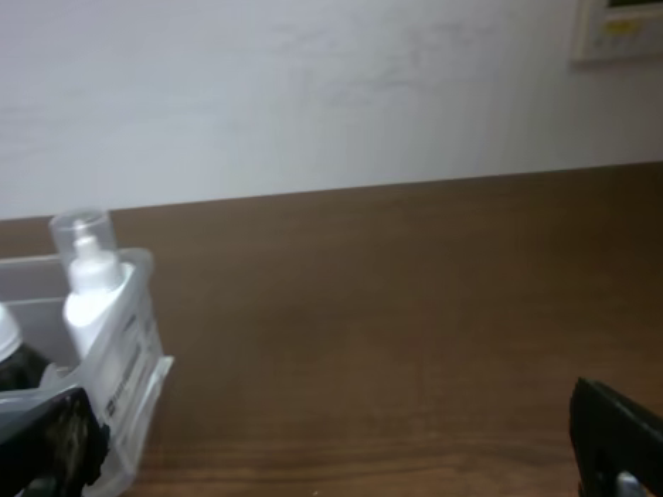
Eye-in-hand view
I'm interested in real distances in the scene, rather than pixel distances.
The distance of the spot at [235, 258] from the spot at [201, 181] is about 178 mm.
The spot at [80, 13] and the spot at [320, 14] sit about 271 mm from each other.
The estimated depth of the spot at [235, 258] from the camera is 479 mm.
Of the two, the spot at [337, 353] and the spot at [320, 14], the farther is the spot at [320, 14].
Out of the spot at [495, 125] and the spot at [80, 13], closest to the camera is the spot at [80, 13].
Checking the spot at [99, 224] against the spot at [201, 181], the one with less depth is the spot at [99, 224].
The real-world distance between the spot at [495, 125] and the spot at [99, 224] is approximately 502 mm.
